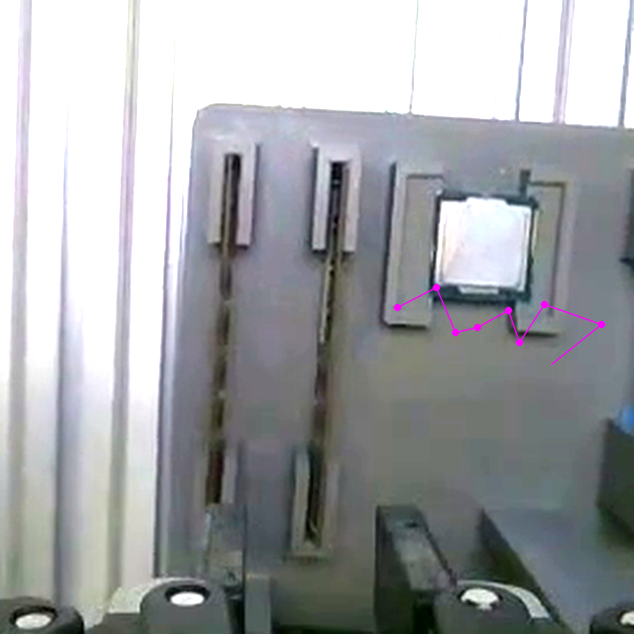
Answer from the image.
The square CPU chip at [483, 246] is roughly 3 cm across.
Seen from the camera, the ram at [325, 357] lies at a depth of 33 cm.
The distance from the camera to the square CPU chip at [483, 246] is 32 cm.
